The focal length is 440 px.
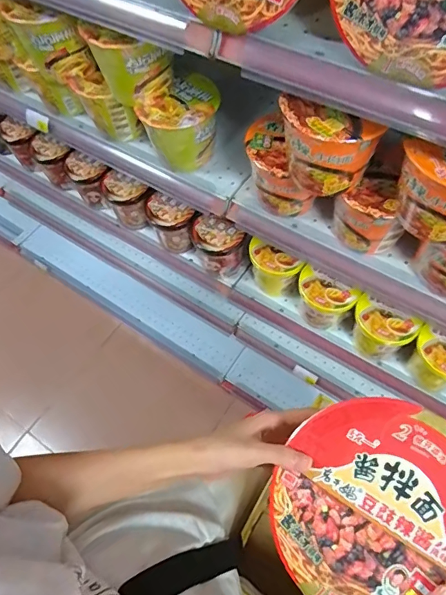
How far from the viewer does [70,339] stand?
1650mm

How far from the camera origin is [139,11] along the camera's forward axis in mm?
504

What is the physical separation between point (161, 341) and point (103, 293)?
0.967 ft

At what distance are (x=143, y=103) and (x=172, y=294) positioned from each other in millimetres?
656

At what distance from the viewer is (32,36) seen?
2.054 feet

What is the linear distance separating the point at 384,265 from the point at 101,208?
0.684m

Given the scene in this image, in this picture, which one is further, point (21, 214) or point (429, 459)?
point (21, 214)

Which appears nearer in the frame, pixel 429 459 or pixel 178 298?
pixel 429 459

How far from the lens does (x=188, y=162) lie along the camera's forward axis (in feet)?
2.422

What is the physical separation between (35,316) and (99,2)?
52.01 inches

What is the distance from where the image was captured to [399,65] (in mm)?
401

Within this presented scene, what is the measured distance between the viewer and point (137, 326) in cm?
144.4

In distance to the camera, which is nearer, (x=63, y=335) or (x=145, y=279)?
(x=145, y=279)

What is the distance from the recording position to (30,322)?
1.657 m

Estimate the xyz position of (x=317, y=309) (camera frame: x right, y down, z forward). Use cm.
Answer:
(17.6, 2.2, 82.1)

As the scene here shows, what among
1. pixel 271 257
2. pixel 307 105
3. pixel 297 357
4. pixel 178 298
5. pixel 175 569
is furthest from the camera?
pixel 178 298

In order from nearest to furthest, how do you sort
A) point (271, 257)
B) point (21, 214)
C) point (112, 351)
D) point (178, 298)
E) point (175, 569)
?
point (175, 569) → point (271, 257) → point (178, 298) → point (21, 214) → point (112, 351)

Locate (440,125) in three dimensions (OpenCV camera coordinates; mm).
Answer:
(206, -163, 420)

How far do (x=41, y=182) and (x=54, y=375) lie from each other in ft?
2.643

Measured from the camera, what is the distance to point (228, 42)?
0.478 metres

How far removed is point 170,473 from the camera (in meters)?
0.424

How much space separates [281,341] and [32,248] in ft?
3.174

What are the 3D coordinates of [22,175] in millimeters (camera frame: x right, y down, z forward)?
(-548, -333, 1209)
